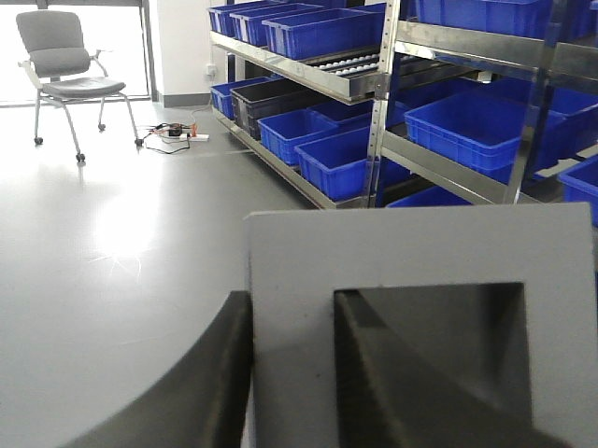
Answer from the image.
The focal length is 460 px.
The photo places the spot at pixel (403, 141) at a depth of 174 centimeters.
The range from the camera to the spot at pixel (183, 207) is 248 centimeters.
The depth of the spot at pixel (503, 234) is 12 centimeters.
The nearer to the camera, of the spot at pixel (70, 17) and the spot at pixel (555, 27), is the spot at pixel (555, 27).
